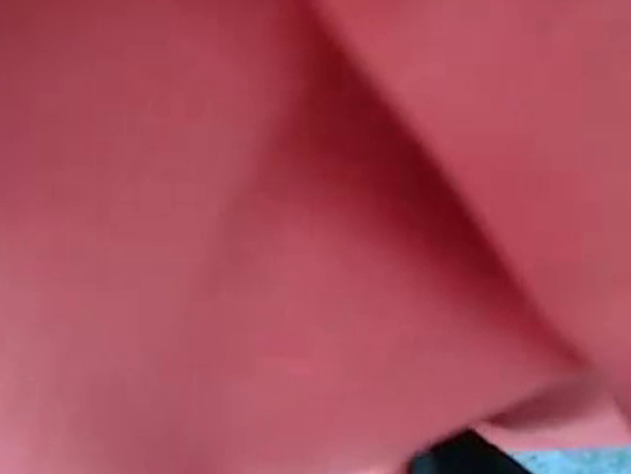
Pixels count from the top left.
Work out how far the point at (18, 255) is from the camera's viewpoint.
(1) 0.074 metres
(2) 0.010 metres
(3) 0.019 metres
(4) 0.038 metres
(1)
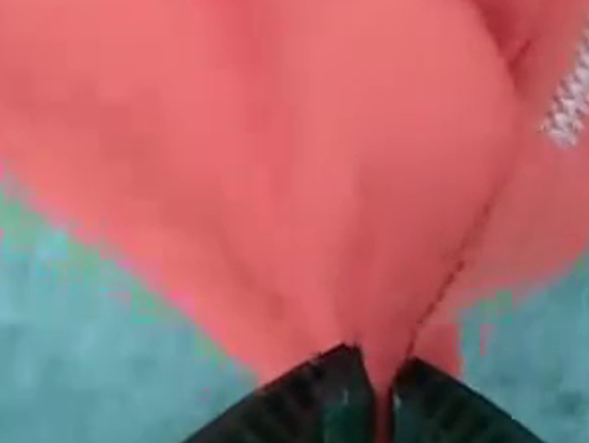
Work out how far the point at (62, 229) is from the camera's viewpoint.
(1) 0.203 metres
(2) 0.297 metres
(1)
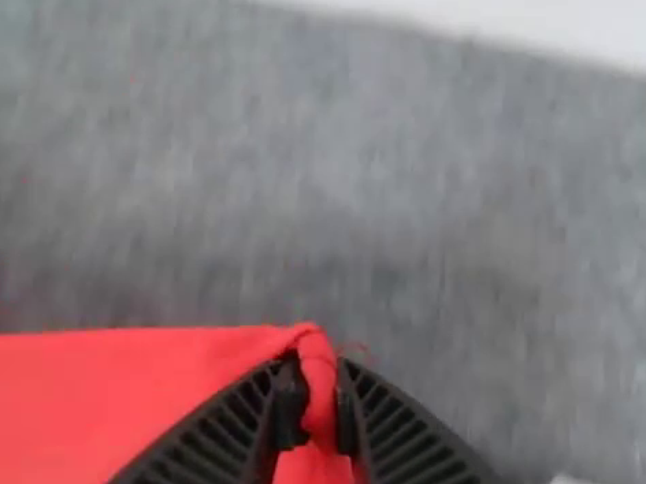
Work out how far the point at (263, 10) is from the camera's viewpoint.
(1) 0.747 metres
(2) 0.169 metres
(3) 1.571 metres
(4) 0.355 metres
(4)
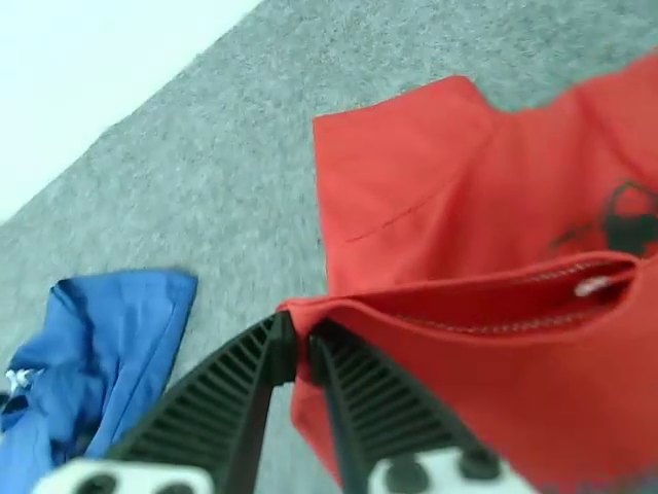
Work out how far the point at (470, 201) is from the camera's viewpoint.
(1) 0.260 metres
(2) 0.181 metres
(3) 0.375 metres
(1)
